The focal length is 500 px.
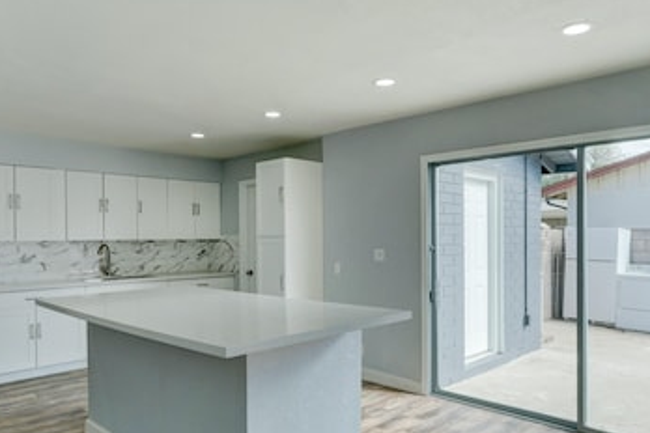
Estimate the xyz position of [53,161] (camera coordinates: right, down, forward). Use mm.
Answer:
(-2814, -561, 5326)

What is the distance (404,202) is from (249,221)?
2.46 metres

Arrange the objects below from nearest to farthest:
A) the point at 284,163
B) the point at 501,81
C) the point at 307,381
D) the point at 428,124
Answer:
the point at 307,381 < the point at 501,81 < the point at 428,124 < the point at 284,163

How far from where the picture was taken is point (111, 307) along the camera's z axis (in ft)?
9.63

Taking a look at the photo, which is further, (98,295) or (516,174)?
(516,174)

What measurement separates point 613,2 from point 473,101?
1648 millimetres

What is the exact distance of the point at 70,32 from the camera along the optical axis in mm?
2574

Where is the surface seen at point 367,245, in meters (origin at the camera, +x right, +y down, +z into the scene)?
(0.40, 0.28, 4.64)

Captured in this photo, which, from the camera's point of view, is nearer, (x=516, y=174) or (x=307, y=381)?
(x=307, y=381)

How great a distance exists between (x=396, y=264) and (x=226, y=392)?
7.86 ft

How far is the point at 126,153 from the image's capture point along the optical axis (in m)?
5.86

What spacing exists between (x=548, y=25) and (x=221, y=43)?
1.66 meters

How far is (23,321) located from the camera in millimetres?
4776

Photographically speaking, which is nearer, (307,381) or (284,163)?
(307,381)

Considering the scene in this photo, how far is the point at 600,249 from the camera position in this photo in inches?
141

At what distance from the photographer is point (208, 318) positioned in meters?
2.47

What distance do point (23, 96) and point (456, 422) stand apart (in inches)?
154

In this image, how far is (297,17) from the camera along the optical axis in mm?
2400

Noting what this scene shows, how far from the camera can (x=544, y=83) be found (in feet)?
11.0

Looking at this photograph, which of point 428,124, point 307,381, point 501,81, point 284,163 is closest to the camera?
point 307,381

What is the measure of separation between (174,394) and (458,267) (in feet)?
9.21

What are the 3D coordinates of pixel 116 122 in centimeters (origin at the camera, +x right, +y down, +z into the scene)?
(-183, -82, 452)

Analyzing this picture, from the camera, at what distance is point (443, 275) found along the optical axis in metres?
4.35
